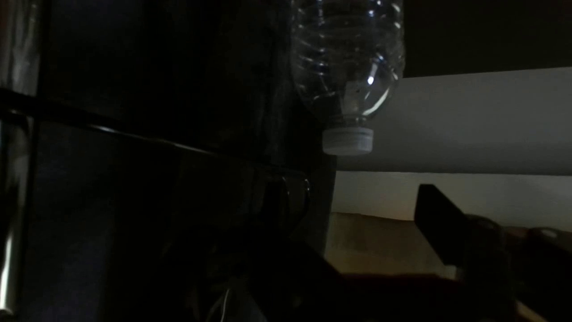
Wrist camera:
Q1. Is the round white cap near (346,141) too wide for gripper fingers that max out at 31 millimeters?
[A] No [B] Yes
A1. [A] No

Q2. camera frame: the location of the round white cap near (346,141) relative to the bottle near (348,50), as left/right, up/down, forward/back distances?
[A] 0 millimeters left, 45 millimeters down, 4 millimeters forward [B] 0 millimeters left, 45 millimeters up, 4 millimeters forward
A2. [A] 0 millimeters left, 45 millimeters down, 4 millimeters forward

